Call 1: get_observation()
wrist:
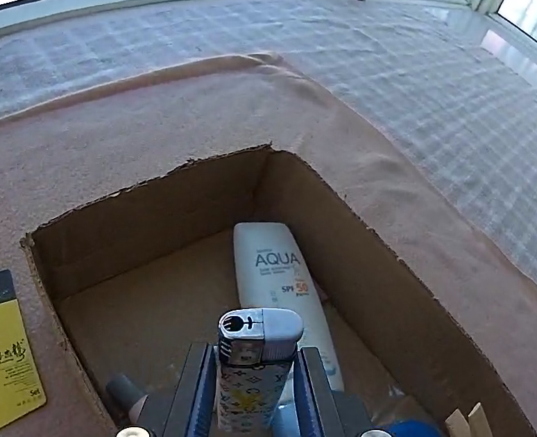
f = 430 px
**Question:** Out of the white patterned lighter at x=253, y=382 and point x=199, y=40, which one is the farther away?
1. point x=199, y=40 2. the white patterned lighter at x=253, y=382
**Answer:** 1

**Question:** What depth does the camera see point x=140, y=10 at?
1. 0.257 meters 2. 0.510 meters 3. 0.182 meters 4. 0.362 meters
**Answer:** 2

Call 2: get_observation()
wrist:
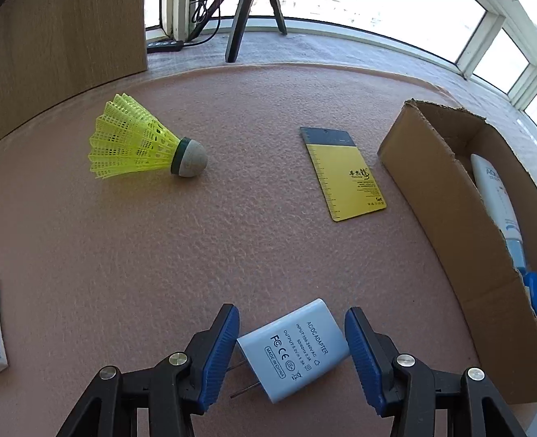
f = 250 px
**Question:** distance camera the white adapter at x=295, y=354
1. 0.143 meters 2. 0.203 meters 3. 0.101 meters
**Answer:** 3

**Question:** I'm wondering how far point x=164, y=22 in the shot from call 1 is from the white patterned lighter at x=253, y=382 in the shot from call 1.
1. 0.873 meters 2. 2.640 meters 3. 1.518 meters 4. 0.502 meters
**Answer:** 4

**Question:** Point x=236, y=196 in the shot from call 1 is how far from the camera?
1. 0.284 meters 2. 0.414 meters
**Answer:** 1

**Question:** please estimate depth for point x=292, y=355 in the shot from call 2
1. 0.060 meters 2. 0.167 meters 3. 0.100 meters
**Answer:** 3

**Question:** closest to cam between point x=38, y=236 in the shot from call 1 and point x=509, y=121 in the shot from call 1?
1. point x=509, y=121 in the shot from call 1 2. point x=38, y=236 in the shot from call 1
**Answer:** 2

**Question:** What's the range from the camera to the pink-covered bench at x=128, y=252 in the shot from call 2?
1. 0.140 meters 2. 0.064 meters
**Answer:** 1

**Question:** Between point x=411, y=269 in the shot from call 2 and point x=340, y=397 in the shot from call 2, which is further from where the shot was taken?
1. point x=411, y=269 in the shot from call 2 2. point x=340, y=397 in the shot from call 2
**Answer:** 1

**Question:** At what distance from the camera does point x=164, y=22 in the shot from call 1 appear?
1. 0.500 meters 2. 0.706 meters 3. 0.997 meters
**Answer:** 1

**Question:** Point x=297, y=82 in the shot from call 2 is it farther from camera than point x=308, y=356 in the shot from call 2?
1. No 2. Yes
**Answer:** 2

